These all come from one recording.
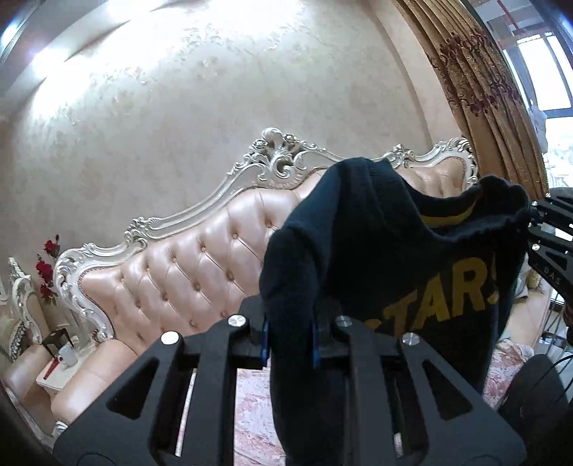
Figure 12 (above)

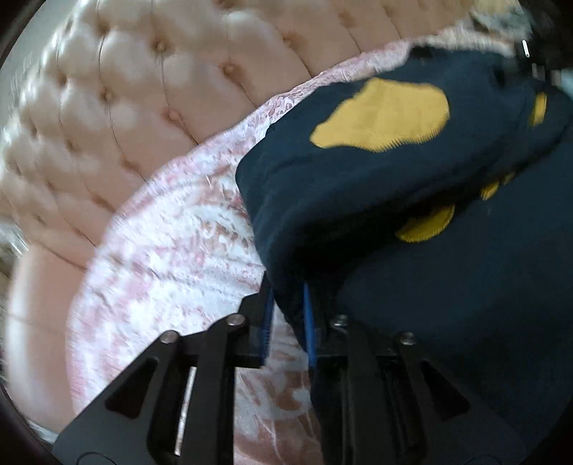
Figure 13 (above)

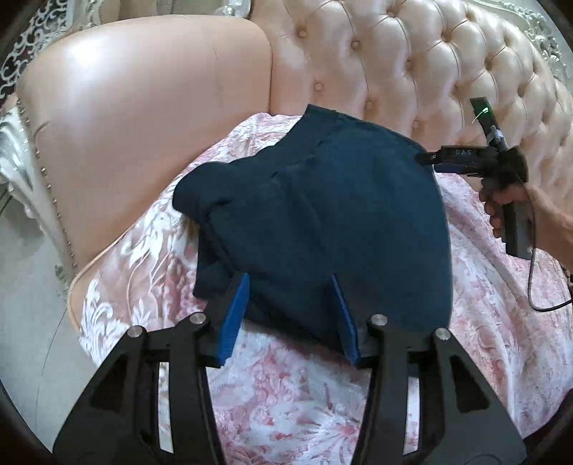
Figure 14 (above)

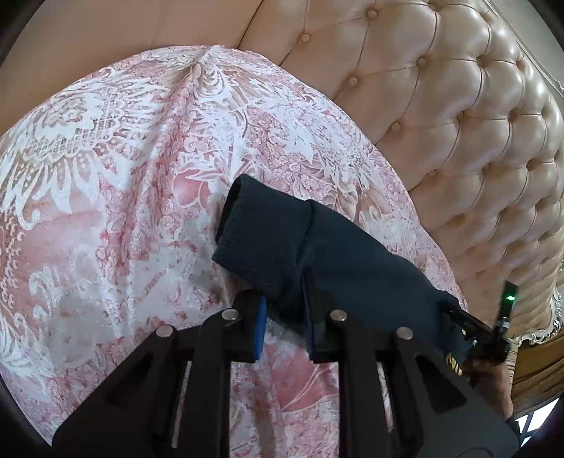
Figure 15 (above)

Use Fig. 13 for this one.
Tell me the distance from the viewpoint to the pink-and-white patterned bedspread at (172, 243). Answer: 0.201 m
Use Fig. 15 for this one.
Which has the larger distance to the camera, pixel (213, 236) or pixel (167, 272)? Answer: pixel (213, 236)
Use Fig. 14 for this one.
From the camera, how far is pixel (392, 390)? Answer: 0.043 m
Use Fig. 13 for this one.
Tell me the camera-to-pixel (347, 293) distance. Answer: 0.109 m
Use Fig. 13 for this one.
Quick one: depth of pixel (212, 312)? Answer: 0.141 m
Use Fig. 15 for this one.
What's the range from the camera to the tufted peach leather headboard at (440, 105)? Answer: 0.272 m
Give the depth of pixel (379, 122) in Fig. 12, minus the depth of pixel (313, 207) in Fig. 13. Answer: 0.897 m
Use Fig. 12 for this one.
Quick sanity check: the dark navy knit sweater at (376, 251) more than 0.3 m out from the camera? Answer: no
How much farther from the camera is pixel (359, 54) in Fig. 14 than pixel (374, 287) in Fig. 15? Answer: 0.185 m
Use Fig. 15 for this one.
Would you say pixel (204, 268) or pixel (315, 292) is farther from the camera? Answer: pixel (204, 268)
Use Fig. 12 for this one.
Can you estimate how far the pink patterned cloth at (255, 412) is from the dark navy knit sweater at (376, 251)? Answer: 0.582 m
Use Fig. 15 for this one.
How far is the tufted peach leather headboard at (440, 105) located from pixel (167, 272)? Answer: 0.458 m
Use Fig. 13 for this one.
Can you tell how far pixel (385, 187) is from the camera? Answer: 0.096 m
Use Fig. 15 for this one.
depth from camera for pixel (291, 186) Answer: 0.187 m
